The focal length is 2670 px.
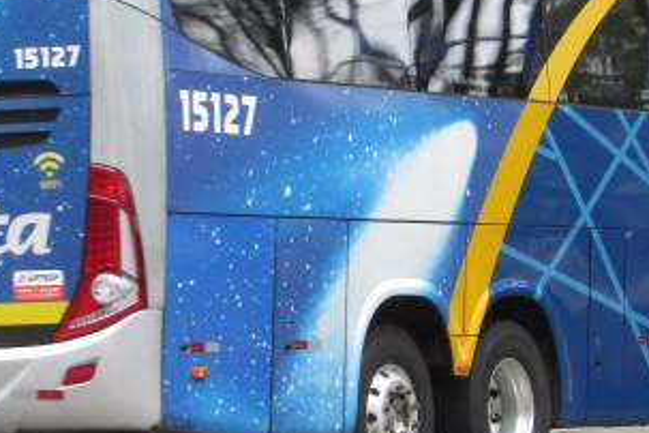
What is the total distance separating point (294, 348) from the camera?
587 inches

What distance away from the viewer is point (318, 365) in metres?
15.1

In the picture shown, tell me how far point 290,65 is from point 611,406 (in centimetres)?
404

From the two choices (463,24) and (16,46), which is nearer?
(16,46)

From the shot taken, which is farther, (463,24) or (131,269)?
(463,24)

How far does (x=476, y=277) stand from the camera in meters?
16.5

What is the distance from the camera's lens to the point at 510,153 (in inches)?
662

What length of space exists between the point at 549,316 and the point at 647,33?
7.61ft

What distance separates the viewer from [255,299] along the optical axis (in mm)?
14693

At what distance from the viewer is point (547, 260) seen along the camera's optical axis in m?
17.2

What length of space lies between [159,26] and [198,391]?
1.94 m

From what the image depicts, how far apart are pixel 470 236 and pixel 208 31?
272cm

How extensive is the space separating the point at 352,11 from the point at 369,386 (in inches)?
86.4

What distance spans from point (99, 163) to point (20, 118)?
53cm

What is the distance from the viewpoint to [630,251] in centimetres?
1806

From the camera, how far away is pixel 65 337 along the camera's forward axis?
45.6 feet

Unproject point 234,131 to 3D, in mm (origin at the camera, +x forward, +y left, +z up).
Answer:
(14589, 491, 462)

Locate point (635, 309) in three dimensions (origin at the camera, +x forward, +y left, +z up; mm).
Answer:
(18069, -2106, -633)

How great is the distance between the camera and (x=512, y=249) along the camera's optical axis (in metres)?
16.8

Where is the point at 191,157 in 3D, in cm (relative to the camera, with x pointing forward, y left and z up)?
(1431, 71, 32)
